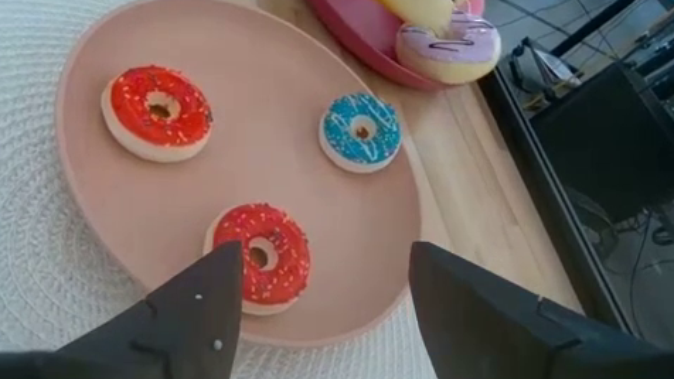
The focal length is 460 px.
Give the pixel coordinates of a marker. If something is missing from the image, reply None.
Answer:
None
At which pixel can you see a salmon plate, and how far away, in centimetres? If something is missing from the image, reply None.
Answer:
[249, 180], 23.1cm
